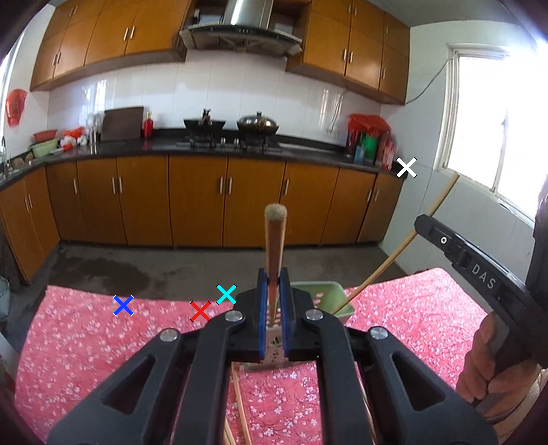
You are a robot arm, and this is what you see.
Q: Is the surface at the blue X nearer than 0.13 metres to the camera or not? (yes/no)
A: no
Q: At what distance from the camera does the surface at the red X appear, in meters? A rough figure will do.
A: about 0.36 metres
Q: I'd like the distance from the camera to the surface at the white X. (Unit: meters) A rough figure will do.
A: about 1.58 metres
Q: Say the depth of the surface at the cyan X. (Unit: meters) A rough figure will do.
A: about 1.19 metres
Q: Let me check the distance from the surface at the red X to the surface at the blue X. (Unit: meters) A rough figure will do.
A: about 0.16 metres
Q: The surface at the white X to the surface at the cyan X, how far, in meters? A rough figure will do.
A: about 1.80 metres
